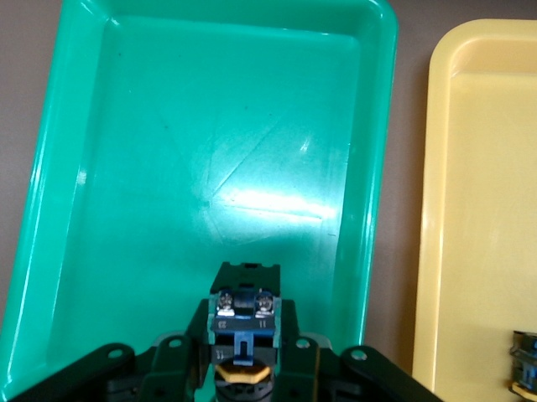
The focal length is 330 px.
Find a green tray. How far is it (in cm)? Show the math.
Pixel: (168, 167)
Endpoints: (26, 201), (377, 201)
Size in the image = 377 - 26 = 351 px
True size ~ 25.1 cm
Depth = focal length * true size / size in the image = 330 * 25.1 / 351 = 23.6 cm
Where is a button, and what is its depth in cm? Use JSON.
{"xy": [242, 304], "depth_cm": 13.1}
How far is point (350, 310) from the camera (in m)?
0.223
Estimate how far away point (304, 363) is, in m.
0.105
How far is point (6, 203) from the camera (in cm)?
26.1
